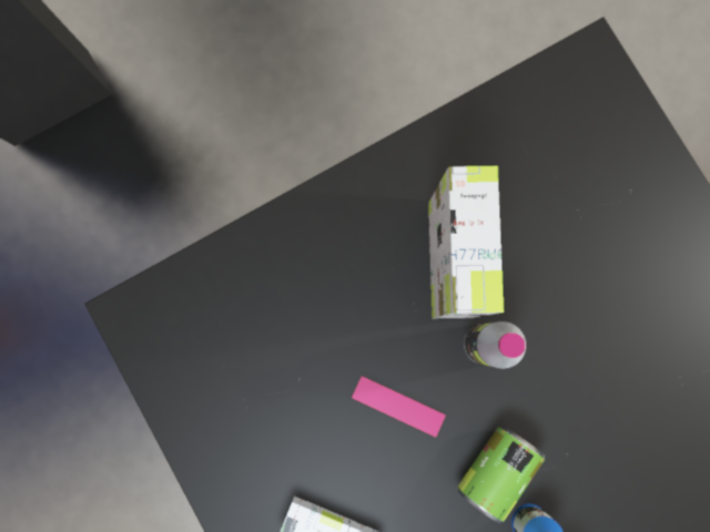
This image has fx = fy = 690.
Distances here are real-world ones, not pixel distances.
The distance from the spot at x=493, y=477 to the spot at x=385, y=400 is 18.1 centimeters.
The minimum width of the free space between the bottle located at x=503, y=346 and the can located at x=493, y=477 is 8.4 centimeters.
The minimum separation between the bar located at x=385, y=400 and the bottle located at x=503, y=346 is 8.7 centimeters.
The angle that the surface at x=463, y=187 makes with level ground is 0°.
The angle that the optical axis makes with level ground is 84°.
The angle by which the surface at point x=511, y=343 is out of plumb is 90°.
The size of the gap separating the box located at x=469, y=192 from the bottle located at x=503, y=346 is 1.3 centimeters.
